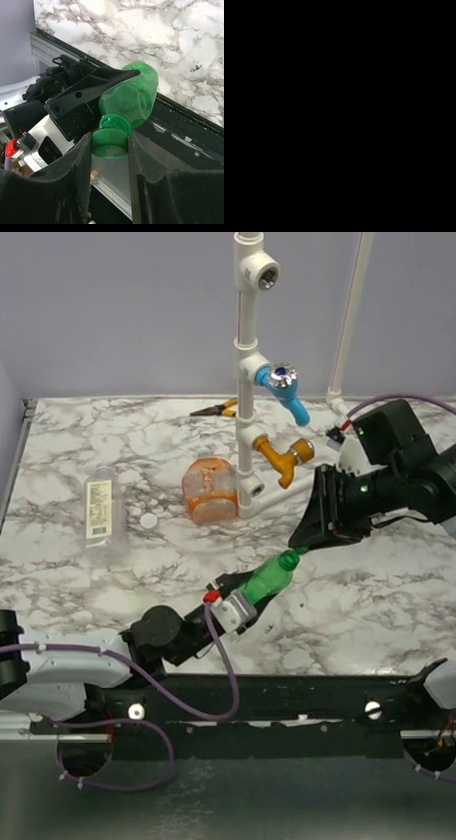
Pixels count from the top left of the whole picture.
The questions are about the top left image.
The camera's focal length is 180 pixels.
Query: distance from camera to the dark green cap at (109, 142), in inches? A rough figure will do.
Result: I'd estimate 5 in.
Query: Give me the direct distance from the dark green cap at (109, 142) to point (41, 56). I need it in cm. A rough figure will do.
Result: Estimated: 71 cm.
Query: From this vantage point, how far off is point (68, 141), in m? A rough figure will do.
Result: Roughly 0.27 m from the viewpoint.
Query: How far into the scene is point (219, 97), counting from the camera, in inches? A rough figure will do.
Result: It's about 14 in away.
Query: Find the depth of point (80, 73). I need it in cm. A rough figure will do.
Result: It's 58 cm away.
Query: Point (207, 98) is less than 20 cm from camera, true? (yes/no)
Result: No.
